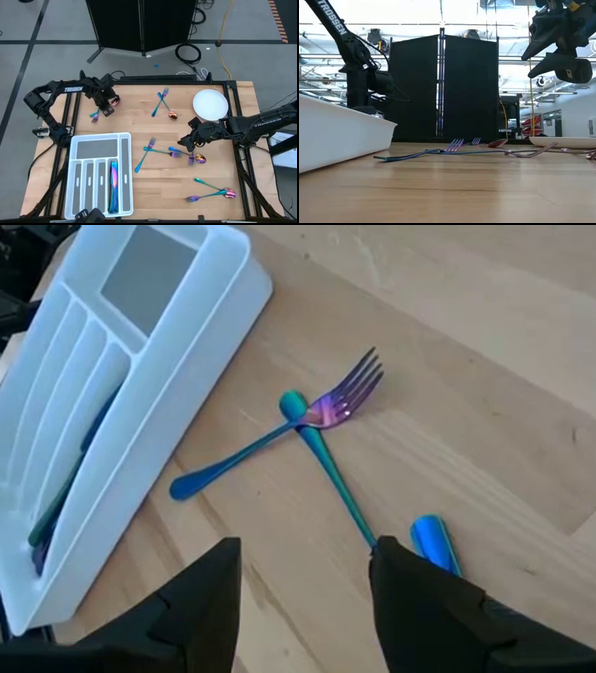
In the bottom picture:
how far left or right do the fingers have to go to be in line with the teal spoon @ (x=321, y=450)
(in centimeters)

Approximately 2.6 cm to the right.

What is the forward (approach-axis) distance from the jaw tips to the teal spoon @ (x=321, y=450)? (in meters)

The teal spoon @ (x=321, y=450): 0.176 m.

